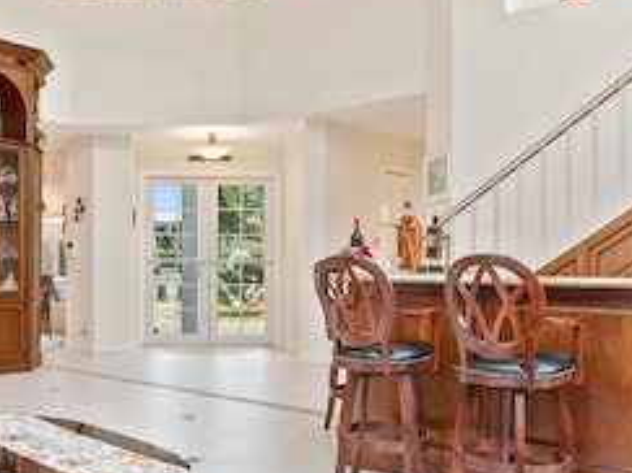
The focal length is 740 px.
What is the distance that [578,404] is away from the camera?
3540mm

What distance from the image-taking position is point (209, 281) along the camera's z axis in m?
9.54

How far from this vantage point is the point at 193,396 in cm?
585

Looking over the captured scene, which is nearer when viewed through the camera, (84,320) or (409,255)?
(409,255)

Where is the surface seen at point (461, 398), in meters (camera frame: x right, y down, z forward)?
(0.59, 0.70, 3.31)

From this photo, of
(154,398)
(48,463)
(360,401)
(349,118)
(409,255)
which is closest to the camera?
(48,463)

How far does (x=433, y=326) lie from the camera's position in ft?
12.5

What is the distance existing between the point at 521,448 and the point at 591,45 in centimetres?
374

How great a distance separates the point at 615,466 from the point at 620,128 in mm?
2829

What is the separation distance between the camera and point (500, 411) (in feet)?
11.7

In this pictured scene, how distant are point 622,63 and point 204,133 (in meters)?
4.73

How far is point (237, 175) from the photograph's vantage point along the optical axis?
9.64 metres

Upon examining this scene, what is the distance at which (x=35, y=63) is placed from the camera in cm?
684

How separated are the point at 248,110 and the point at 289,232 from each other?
5.64 ft

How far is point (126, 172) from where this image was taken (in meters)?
8.78

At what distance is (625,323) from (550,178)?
2470 mm

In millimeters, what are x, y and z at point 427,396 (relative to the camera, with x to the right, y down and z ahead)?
(528, 814, 3866)

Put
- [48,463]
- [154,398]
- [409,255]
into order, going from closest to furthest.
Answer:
[48,463] < [409,255] < [154,398]

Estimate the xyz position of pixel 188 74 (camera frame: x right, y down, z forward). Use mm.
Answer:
(-1518, -1858, 8513)

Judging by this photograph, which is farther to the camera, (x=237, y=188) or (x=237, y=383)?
(x=237, y=188)

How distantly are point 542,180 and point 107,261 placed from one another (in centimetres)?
512

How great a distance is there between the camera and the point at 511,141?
6268mm

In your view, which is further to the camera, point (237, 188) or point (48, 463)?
point (237, 188)
